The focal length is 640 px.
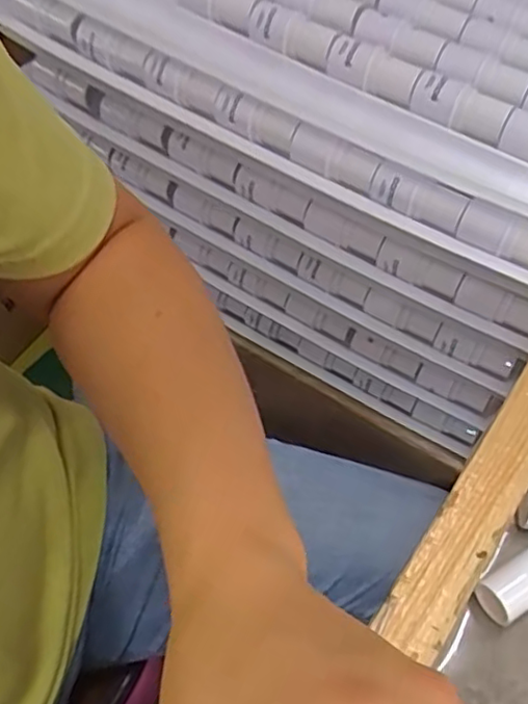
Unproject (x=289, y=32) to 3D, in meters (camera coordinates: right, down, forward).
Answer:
(0.018, -0.190, 0.426)

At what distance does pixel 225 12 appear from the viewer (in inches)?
17.36

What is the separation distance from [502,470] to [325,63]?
0.27 m

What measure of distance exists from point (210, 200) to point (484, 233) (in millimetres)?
218

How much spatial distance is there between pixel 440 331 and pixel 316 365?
144mm

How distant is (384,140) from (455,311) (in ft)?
0.37

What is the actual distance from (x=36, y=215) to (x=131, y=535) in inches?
8.29

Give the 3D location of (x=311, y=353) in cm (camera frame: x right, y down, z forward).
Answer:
(4.3, 0.4, 56.2)

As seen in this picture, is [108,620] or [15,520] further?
[108,620]

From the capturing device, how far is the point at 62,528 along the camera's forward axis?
36.9 cm

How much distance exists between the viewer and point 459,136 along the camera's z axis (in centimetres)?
38.5

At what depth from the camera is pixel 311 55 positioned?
16.58 inches

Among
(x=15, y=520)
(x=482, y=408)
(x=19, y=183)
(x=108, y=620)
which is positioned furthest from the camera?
(x=482, y=408)

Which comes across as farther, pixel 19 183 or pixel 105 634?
pixel 105 634

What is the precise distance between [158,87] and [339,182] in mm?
139

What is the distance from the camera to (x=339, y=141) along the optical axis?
39.7cm

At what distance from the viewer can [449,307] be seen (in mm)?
415

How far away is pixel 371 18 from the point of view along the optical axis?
16.65 inches

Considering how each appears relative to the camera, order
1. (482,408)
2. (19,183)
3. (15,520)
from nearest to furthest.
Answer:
(19,183), (15,520), (482,408)

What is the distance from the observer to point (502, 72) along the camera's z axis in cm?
39.2

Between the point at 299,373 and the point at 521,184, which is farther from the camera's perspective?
the point at 299,373

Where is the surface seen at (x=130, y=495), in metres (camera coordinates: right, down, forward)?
(-0.086, 0.095, 0.417)

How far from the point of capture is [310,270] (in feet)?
1.59
